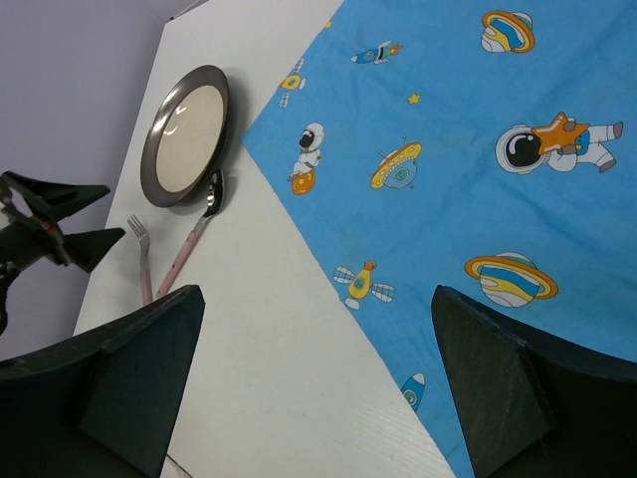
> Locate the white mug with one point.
I don't see any white mug in this image.
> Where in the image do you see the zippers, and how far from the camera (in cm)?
I don't see the zippers anywhere in the frame.
